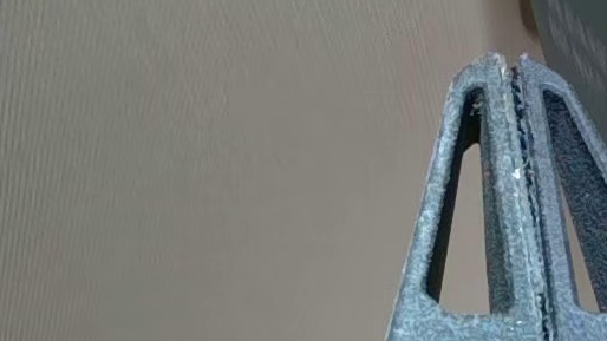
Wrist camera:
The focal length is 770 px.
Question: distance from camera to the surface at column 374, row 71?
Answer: Somewhere near 24.0 cm.

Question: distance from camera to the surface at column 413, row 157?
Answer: Somewhere near 27.3 cm.

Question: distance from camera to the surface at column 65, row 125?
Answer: Somewhere near 21.9 cm.

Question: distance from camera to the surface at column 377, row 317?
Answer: Somewhere near 33.0 cm.

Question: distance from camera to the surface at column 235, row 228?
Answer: Somewhere near 26.7 cm.

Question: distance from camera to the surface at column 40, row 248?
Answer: Somewhere near 24.5 cm.

